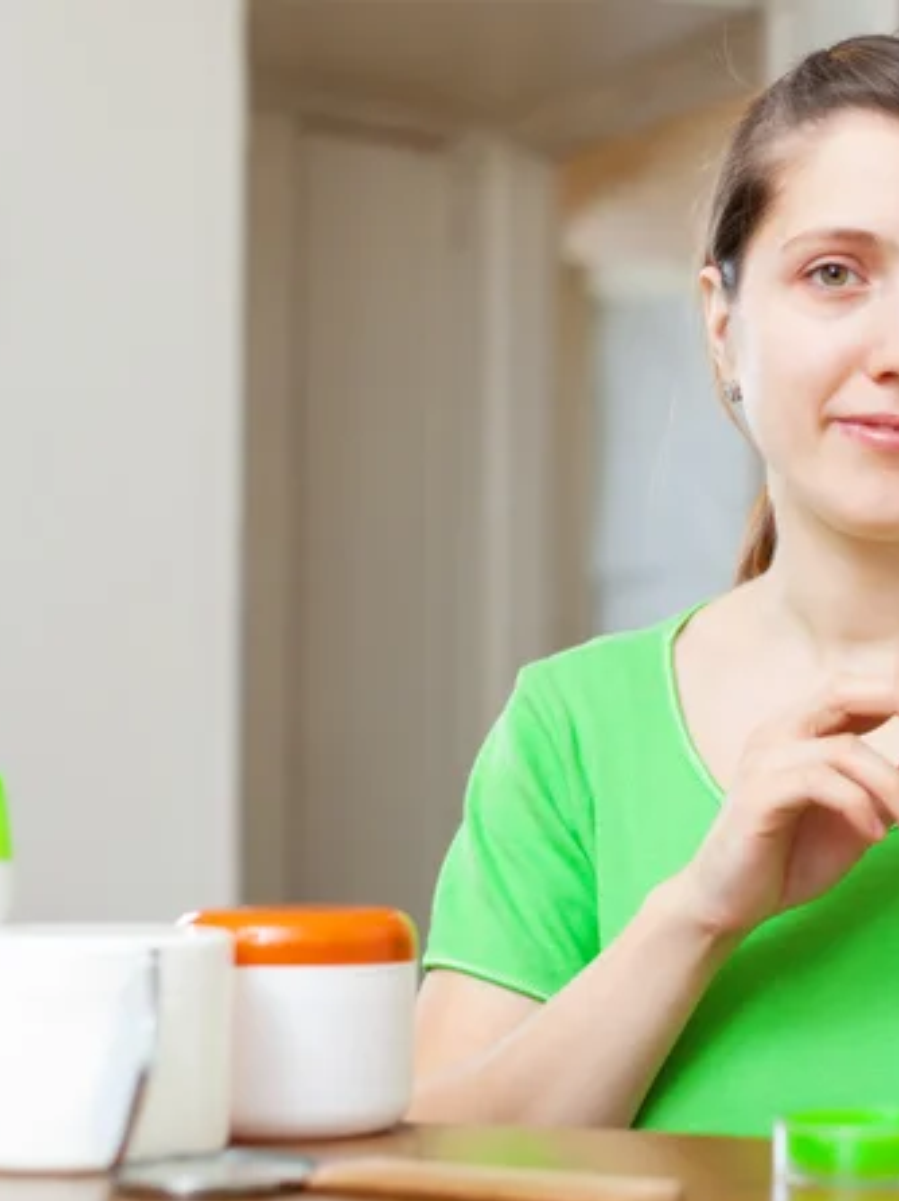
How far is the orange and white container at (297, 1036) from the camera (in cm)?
81.2
